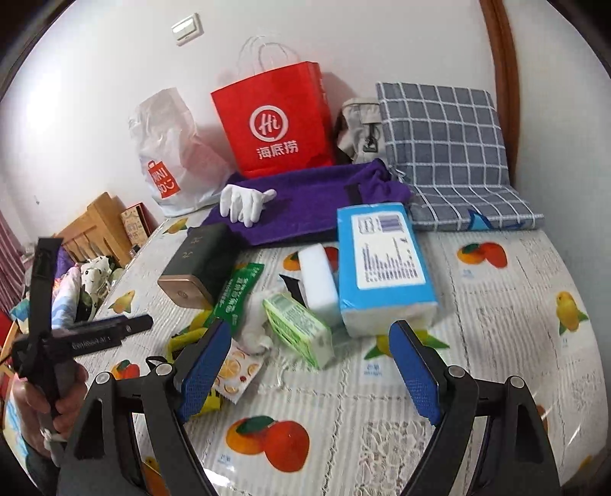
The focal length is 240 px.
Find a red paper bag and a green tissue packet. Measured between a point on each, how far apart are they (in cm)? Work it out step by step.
Red paper bag: pixel (275, 122), depth ≈ 43.4 cm
Green tissue packet: pixel (301, 328), depth ≈ 18.9 cm
Gap in the image plane ≈ 35.5 cm
Depth gap = 43.4 − 18.9 = 24.5 cm
Distance = √(gap in the image plane² + depth gap²) = √(35.5² + 24.5²) = 43.1 cm
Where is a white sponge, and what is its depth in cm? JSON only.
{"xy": [319, 279], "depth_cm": 23.1}
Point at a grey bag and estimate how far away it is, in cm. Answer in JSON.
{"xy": [358, 129], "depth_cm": 43.9}
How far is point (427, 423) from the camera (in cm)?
15.0
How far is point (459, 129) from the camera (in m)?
0.333
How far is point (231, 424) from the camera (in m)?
0.184
